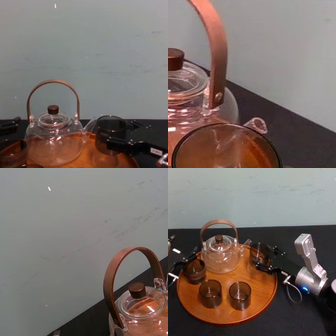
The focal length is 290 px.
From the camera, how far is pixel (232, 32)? 50.9 cm
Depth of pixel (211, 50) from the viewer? 23.3 cm
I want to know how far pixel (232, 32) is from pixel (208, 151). 34.4 cm
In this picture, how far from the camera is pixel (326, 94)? 42.1 cm
